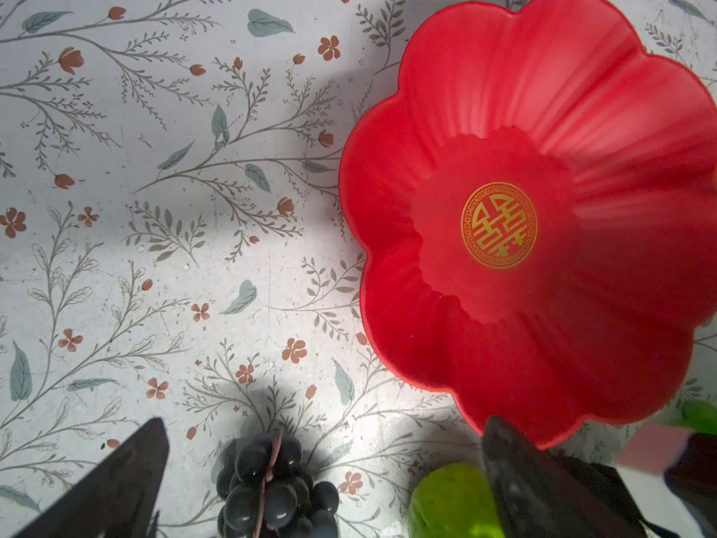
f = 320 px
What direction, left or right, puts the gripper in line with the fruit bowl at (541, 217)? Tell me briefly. Going by the photo, right.
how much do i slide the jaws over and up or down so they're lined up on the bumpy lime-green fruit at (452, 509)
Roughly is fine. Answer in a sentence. 0.08 m right and 0.12 m down should do it.
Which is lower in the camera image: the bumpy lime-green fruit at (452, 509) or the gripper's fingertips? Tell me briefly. In the camera image, the bumpy lime-green fruit at (452, 509) appears lower than the gripper's fingertips.
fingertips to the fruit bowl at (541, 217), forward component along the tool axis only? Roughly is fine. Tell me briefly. 0.16 m from the fingertips.
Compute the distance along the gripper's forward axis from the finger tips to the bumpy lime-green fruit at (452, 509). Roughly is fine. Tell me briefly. 0.04 m.
